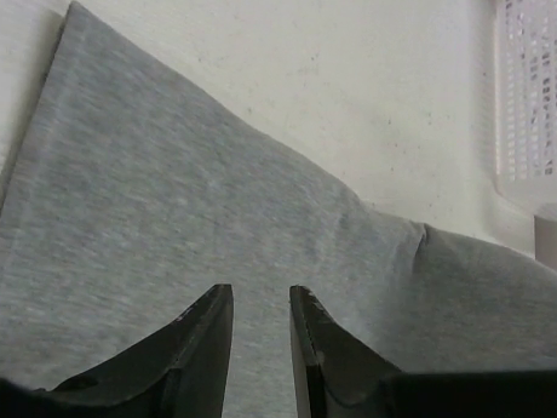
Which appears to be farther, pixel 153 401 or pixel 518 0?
pixel 518 0

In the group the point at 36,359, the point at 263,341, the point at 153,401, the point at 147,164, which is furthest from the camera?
the point at 263,341

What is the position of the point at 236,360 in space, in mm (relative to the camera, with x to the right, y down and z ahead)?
(-23, 83, 254)

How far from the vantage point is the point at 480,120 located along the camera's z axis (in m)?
0.55

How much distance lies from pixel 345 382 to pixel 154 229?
17.1cm

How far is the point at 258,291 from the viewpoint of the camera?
272 millimetres

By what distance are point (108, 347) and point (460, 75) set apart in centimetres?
46.9

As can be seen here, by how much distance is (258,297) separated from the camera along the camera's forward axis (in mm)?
271

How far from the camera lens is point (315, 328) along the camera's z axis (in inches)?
3.98

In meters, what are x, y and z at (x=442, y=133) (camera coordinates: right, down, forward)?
(0.162, -0.074, 0.474)

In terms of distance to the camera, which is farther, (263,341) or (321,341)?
(263,341)

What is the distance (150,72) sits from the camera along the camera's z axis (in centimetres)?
23.2

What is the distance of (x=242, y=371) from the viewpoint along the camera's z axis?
25.7 cm

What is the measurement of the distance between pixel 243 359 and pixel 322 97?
0.19 meters

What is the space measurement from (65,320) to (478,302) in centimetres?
26.0

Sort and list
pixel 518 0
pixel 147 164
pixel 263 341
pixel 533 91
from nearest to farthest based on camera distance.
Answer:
pixel 147 164, pixel 263 341, pixel 533 91, pixel 518 0

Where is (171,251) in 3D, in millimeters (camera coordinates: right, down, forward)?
(-53, 21, 232)

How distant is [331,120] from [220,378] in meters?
0.24

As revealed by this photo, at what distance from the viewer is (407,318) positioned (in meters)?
0.34

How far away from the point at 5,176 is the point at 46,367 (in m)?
0.08

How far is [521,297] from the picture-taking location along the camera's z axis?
306 millimetres

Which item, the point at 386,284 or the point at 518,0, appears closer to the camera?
the point at 386,284

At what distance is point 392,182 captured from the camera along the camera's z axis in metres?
0.40
